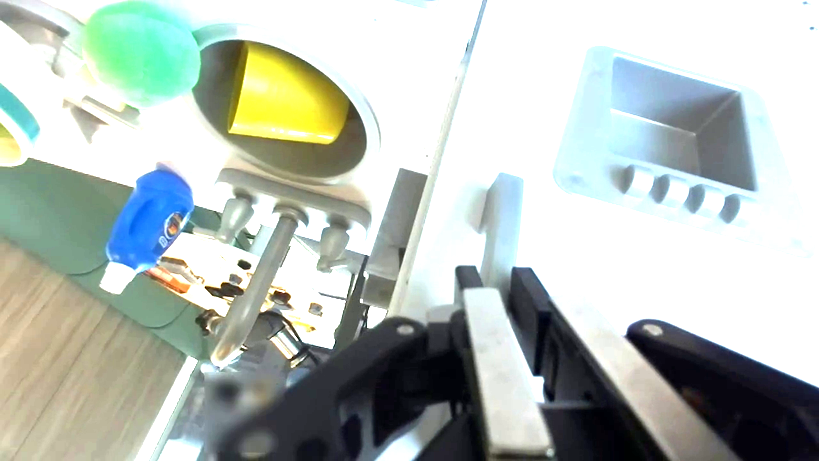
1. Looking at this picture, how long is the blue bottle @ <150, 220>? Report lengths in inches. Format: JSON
{"value_in": 5.2}
